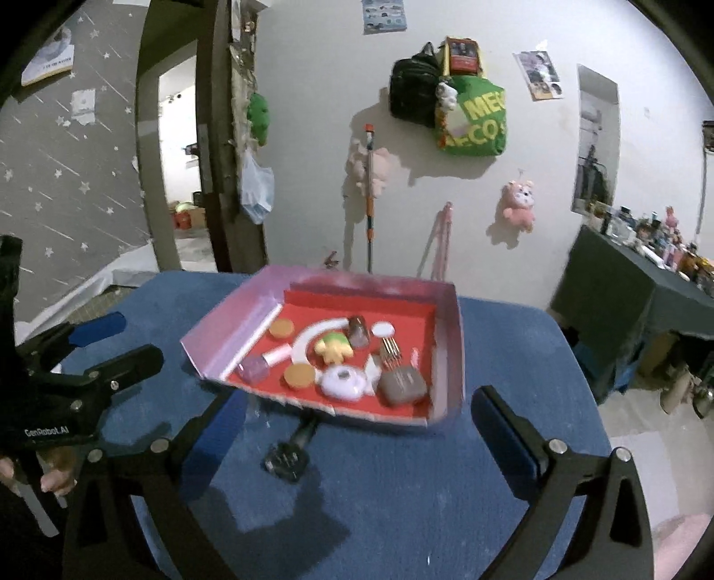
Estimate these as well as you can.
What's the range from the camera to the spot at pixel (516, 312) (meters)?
About 0.45 m from the camera.

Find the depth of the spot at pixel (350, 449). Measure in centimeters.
The spot at pixel (350, 449) sits about 25 cm away.

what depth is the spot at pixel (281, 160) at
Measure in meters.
I'd say 1.32 m.

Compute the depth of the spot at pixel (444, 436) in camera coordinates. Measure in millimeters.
Roughly 253 mm.

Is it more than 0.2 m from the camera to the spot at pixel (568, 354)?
yes

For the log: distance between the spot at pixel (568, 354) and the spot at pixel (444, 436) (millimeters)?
It comes to 277 mm.

